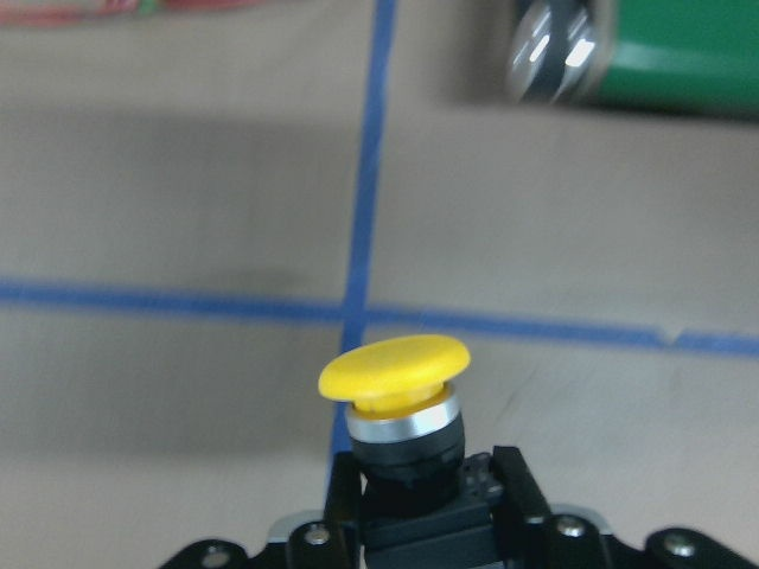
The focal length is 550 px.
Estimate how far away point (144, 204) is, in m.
0.246
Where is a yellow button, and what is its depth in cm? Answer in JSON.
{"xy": [394, 376], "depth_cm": 13.9}
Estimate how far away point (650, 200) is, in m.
0.268
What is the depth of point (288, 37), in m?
0.254
